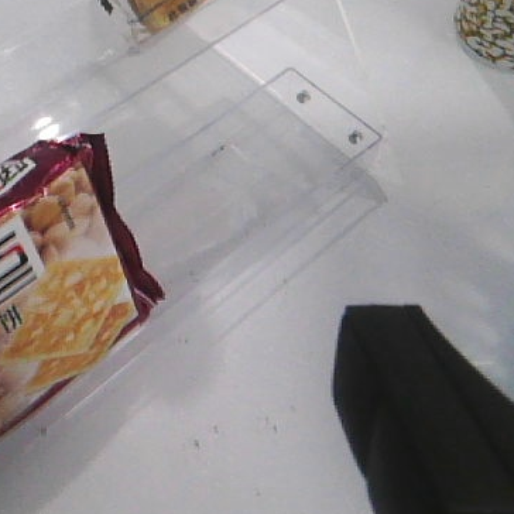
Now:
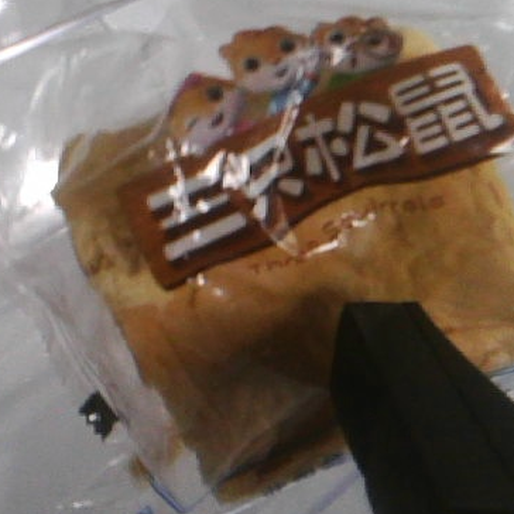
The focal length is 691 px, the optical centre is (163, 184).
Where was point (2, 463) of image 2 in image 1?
hidden
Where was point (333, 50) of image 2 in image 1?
out of view
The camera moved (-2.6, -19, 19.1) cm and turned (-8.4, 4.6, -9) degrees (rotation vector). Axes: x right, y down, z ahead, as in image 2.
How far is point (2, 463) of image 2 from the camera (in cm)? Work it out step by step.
Same point in image 1: hidden, so can't triangulate
Depth by eye: about 24.8 cm
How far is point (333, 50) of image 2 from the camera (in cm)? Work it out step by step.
Same point in image 1: out of view, so can't triangulate
Depth by eye: about 14.2 cm
